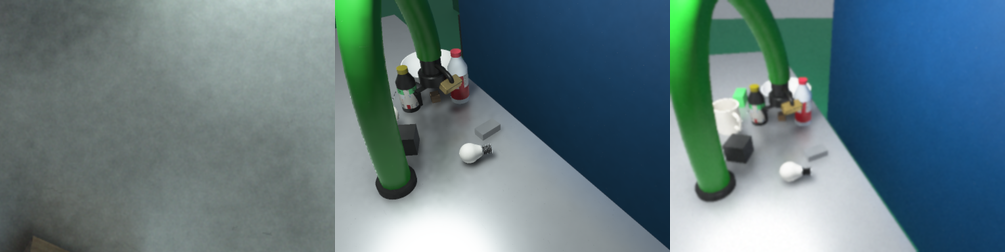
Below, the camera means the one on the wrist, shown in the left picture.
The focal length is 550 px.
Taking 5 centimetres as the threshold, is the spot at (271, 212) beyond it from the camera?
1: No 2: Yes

2: Yes

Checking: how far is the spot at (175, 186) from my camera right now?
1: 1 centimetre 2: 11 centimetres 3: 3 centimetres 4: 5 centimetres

2: 11 centimetres

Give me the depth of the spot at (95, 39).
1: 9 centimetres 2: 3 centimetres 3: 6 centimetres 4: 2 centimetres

1: 9 centimetres

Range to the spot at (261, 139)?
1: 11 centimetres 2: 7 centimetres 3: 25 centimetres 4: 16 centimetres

1: 11 centimetres

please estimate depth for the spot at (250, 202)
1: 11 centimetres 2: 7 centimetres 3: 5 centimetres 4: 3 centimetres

1: 11 centimetres

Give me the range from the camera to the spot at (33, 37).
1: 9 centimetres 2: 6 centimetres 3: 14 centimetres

1: 9 centimetres

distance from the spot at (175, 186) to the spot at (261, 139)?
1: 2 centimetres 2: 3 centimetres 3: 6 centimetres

1: 2 centimetres

